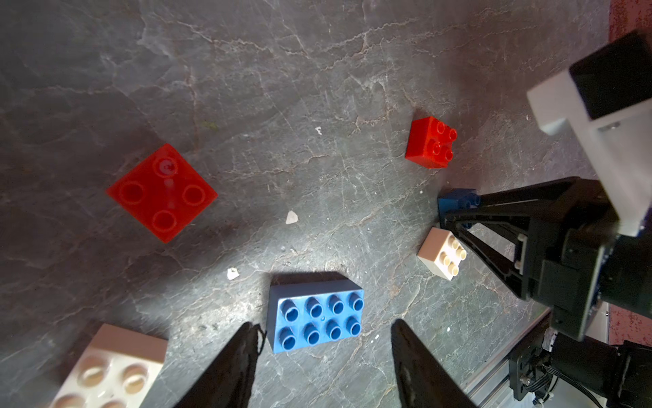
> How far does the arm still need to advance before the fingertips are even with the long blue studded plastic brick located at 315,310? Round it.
Roughly 4 cm.
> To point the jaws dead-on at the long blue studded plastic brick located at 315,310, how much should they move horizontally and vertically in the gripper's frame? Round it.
1 cm to the left and 4 cm down.
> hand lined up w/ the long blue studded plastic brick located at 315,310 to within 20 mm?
No.
